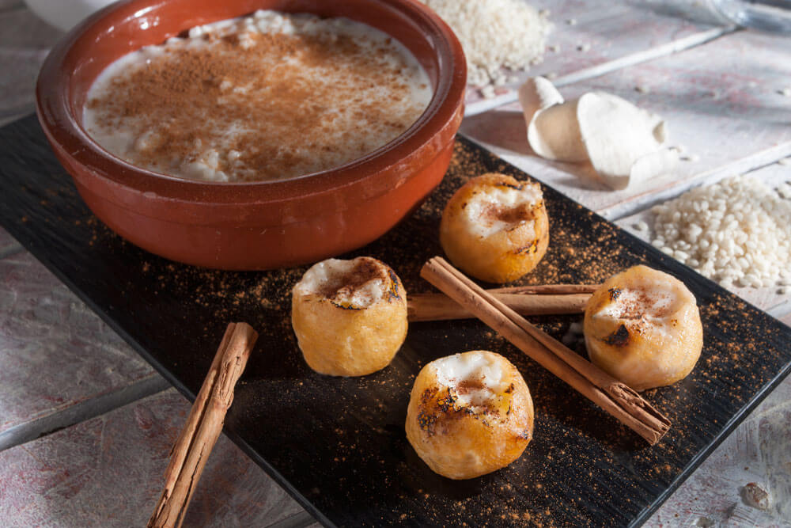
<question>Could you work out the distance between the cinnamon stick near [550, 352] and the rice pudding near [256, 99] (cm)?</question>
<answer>13.1 cm.</answer>
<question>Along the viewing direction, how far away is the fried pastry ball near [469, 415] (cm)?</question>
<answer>30.2 cm.</answer>
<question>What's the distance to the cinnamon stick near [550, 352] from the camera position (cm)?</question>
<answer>33.7 cm.</answer>
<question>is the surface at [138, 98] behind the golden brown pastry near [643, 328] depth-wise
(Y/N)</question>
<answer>Y.</answer>
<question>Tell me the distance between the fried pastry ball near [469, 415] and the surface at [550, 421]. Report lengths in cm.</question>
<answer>3.5 cm.</answer>
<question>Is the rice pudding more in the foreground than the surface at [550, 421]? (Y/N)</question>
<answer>N.</answer>
